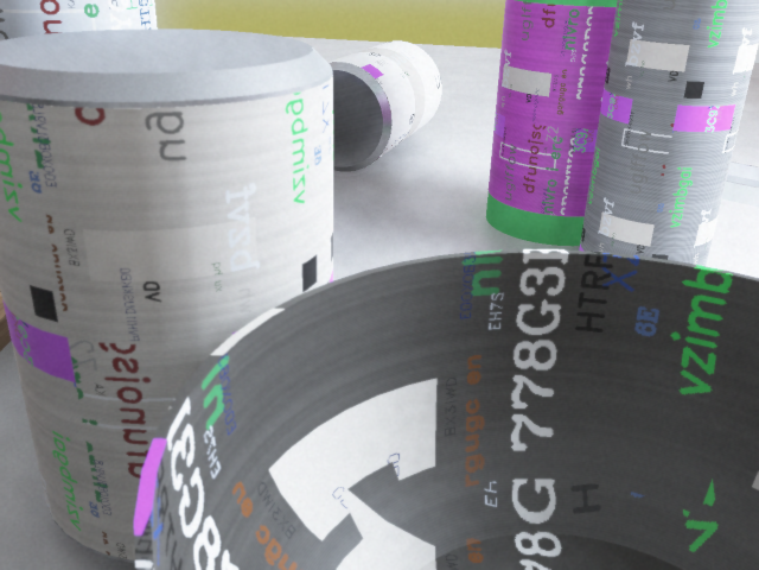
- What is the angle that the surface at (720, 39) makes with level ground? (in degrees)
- 90 deg.
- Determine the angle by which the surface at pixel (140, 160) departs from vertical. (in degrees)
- 0 deg.
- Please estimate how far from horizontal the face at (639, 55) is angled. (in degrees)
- 90 deg.
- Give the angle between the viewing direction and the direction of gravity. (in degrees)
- 65 deg.
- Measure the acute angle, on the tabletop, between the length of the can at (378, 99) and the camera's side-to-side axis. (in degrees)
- 70 deg.
